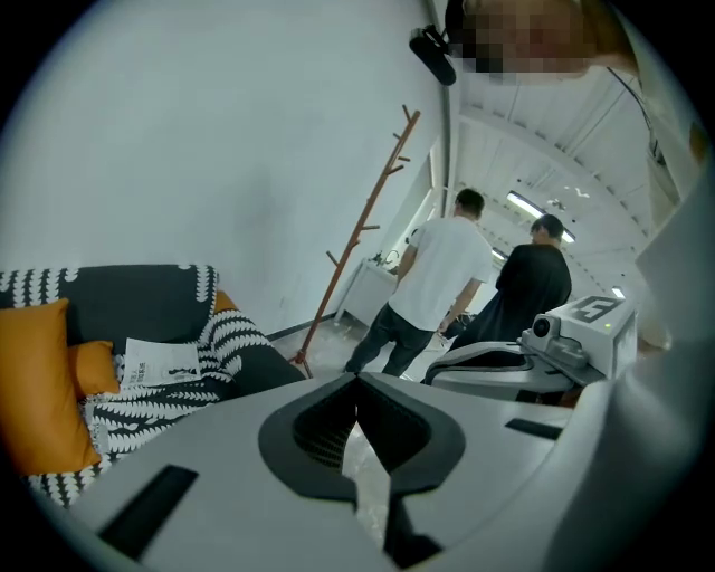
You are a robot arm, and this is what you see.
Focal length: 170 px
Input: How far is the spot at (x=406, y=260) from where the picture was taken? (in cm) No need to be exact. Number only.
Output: 109
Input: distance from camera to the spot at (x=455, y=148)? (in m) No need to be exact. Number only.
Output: 1.63
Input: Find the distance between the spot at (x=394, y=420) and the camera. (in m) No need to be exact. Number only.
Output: 0.06
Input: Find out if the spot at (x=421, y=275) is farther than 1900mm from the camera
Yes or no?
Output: no
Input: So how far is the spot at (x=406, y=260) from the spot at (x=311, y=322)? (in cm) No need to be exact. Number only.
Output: 121
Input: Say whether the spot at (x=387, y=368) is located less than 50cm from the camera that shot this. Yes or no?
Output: no
